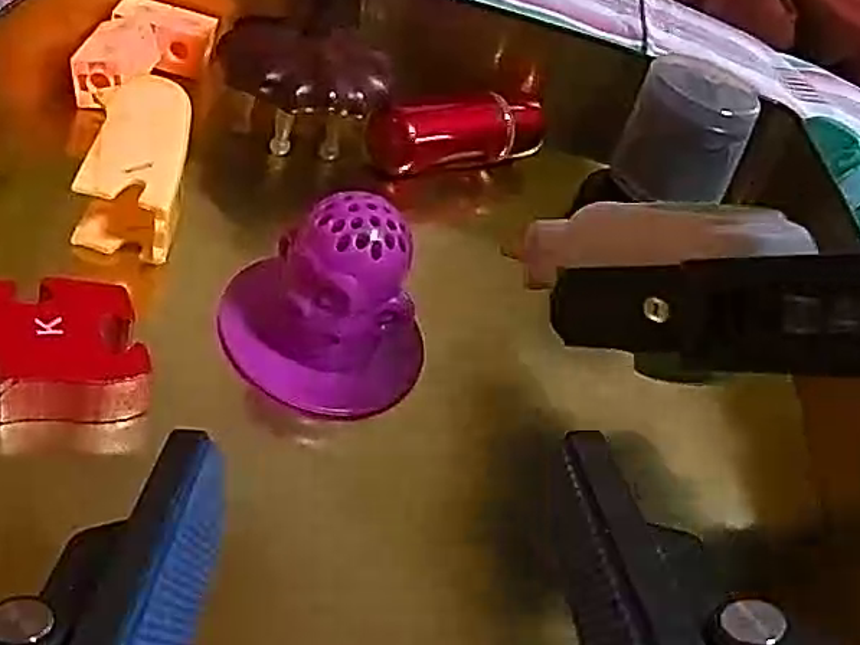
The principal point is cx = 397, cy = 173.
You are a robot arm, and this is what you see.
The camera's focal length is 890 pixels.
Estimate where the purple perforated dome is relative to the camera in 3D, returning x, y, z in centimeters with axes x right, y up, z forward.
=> [-1.4, -2.2, 21.2]
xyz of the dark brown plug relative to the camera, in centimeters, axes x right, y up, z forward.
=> [-2.6, 5.0, 28.8]
